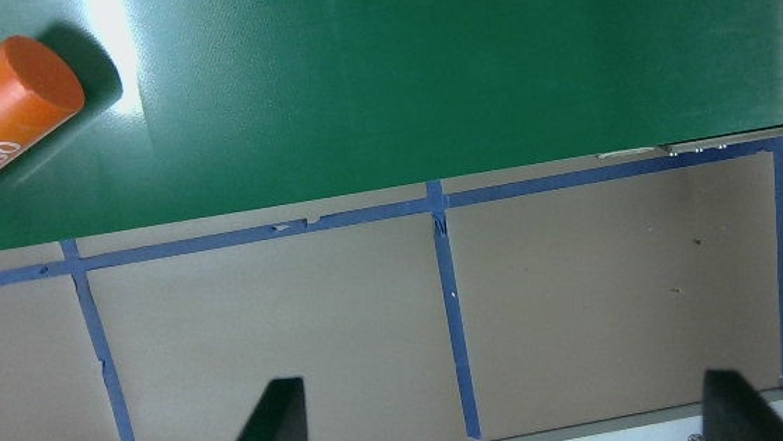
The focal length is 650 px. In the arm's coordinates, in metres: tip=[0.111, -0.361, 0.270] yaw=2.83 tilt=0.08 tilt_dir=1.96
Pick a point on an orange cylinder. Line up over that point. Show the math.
Orange cylinder: pixel (42, 93)
Spot straight below the gripper: (449, 170)
Offset right in the picture ≈ -0.202 m
Offset up in the picture ≈ 0.063 m
Picture right, in the arm's axes = (cos(yaw), sin(yaw)) = (cos(2.83), sin(2.83)) = (-0.952, 0.307)
Picture up, in the arm's axes = (-sin(yaw), cos(yaw)) = (-0.307, -0.952)
Move = offset right * picture right + offset up * picture up = -0.202 * (-0.952, 0.307) + 0.063 * (-0.307, -0.952) = (0.173, -0.122) m
Target = tip + move = (0.111, -0.361) + (0.173, -0.122) = (0.284, -0.483) m
Distance to move = sqrt(0.173^2 + (-0.122)^2) = 0.212 m
Lined up before moving (within 0.02 m)? 0.212 >= 0.02, so no
